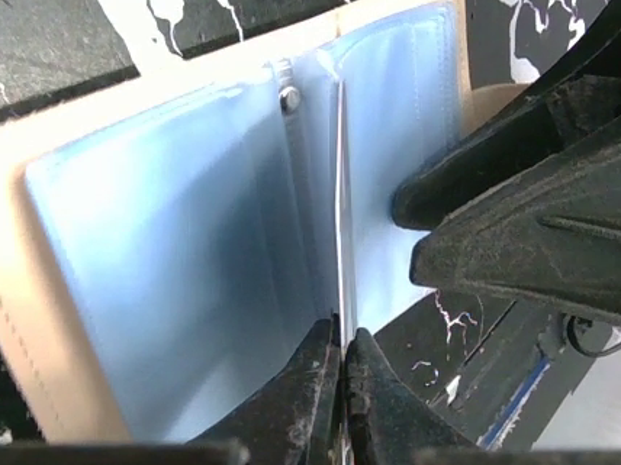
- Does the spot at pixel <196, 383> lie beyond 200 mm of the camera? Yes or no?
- No.
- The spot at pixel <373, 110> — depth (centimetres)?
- Around 17.9 cm.
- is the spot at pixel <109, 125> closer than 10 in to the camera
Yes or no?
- Yes.
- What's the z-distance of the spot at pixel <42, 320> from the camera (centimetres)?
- Around 12.5 cm.
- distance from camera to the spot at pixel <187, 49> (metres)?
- Around 0.138 m.
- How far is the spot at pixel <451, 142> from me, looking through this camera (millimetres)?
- Around 209 mm.
